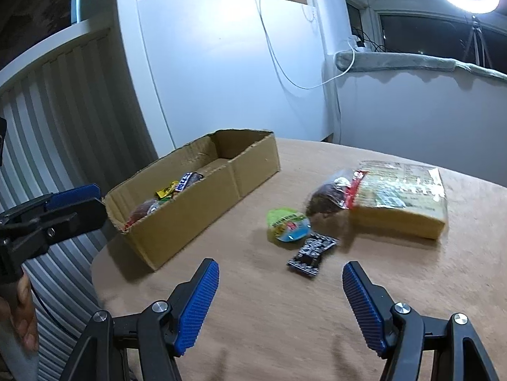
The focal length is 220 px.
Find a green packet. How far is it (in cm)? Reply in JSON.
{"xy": [288, 224], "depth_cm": 21.8}
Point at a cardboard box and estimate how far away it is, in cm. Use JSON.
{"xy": [234, 160], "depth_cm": 26.7}
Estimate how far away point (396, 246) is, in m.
0.190
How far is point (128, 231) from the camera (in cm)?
17.8
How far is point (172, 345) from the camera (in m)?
0.058
